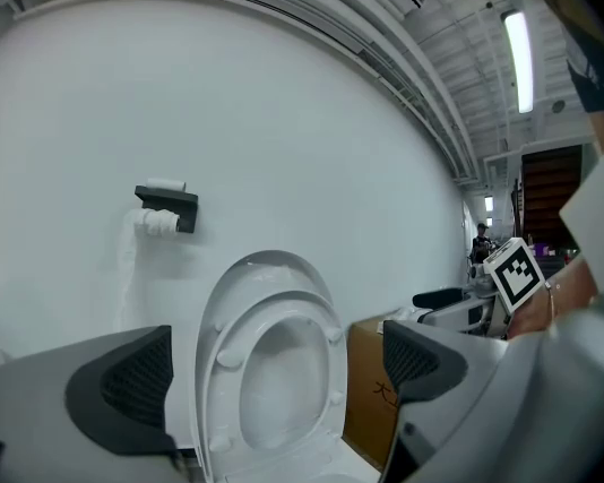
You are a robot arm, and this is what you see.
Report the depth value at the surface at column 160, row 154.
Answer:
393mm
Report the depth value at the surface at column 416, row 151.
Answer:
1501mm
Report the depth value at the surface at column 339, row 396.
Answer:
350mm
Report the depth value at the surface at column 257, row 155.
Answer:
578mm
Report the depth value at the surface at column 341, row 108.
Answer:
876mm
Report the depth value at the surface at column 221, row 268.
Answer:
489mm
